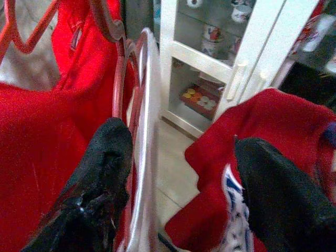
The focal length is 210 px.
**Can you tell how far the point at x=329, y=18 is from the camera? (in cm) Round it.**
I'd say 53 centimeters.

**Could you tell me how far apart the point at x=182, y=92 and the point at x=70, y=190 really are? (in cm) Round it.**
That's roughly 107 centimeters.

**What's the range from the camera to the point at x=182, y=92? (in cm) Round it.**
Close to 111 centimeters.

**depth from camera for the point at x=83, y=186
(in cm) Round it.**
6 centimeters from the camera.

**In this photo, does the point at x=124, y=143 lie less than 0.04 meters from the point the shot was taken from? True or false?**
False

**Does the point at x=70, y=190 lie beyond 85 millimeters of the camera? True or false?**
False

